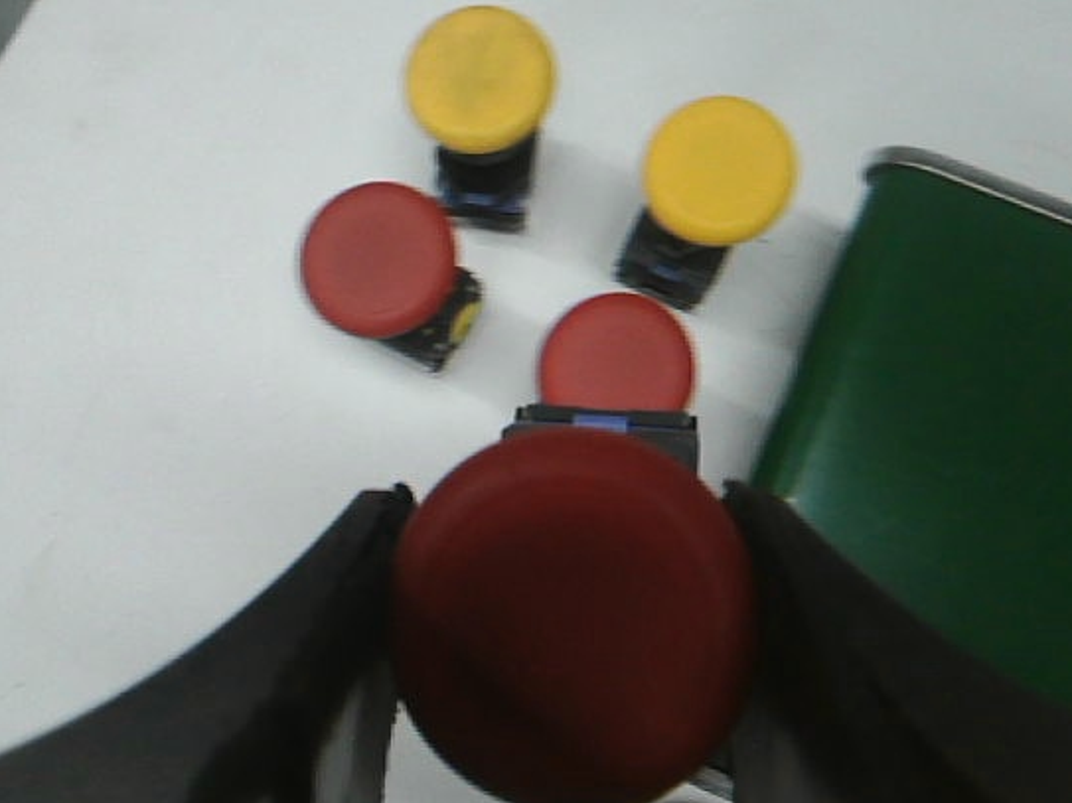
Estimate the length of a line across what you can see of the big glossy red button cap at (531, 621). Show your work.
Physical span ≈ 3.7 cm
Edges: (393, 621), (753, 621)
Span in the image = 753 − 393 = 360 px
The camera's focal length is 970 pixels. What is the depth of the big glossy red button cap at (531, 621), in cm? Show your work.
Depth = focal length × physical span / span in the image = 970 × 3.7 / 360 = 10.0 cm
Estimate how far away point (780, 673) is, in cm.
9.7
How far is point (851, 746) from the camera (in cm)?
7.9
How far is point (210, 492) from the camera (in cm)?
29.5
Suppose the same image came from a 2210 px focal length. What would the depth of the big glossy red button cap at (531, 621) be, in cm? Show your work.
Depth = focal length × physical span / span in the image = 2210 × 3.7 / 360 = 22.7 cm
